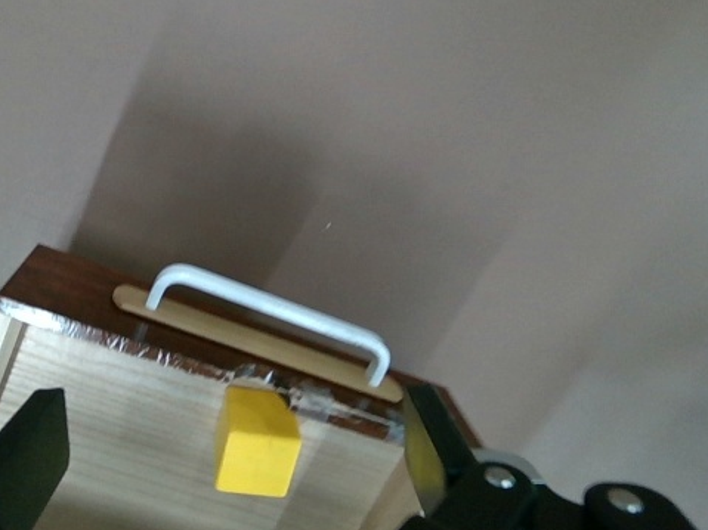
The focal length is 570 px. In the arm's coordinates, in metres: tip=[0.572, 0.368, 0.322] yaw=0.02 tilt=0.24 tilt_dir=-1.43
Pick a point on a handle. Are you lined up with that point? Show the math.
Handle: pixel (275, 303)
Where the gripper would land: (245, 126)
Offset right in the image ≈ 0.017 m
Offset up in the image ≈ -0.078 m
Image right, in the arm's axes = (cos(yaw), sin(yaw)) = (cos(0.02), sin(0.02)) = (1.000, 0.020)
Image up, in the arm's axes = (-sin(yaw), cos(yaw)) = (-0.020, 1.000)
Move = offset right × image right + offset up × image up = 0.017 × (1.000, 0.020) + (-0.078) × (-0.020, 1.000) = (0.019, -0.078) m
Goal = tip + move = (0.572, 0.368) + (0.019, -0.078) = (0.591, 0.290) m
Distance to move = √(0.019² + (-0.078)²) = 0.080 m
Lined up (within 0.02 m)? 0.080 ≥ 0.02, so no
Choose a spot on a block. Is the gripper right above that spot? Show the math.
Block: pixel (256, 439)
Where the gripper would land: (245, 126)
Offset right in the image ≈ 0.003 m
Offset up in the image ≈ -0.155 m
Image right, in the arm's axes = (cos(yaw), sin(yaw)) = (cos(0.02), sin(0.02)) = (1.000, 0.020)
Image up, in the arm's axes = (-sin(yaw), cos(yaw)) = (-0.020, 1.000)
Move = offset right × image right + offset up × image up = 0.003 × (1.000, 0.020) + (-0.155) × (-0.020, 1.000) = (0.006, -0.155) m
Goal = tip + move = (0.572, 0.368) + (0.006, -0.155) = (0.578, 0.213) m
Distance to move = √(0.006² + (-0.155)²) = 0.155 m
Lined up (within 0.02 m)? 0.155 ≥ 0.02, so no
